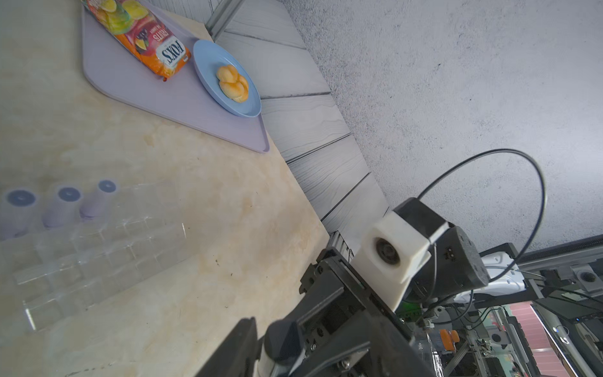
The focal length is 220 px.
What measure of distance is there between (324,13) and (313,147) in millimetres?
341

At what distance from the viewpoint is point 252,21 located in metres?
0.658

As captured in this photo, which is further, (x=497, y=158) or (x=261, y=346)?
(x=497, y=158)

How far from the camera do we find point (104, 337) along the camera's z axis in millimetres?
231

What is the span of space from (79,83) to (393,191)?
0.734 m

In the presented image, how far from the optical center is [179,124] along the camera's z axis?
0.427 m

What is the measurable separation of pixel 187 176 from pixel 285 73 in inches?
17.81

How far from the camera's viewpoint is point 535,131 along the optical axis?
20.06 inches

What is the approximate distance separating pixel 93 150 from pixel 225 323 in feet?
0.976

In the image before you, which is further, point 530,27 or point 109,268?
point 530,27

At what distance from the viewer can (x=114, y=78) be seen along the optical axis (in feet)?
1.172

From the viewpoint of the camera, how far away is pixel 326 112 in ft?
2.277

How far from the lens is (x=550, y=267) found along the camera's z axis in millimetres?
542

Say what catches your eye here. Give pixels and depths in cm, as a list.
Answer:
- organizer (91, 263): 24.9 cm

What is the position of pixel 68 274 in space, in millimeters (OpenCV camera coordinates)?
(-247, 85, 232)

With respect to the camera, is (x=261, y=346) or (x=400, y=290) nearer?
(x=261, y=346)

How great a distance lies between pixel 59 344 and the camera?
20.7cm

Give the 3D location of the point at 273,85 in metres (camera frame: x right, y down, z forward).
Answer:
(-0.085, -0.301, 0.703)
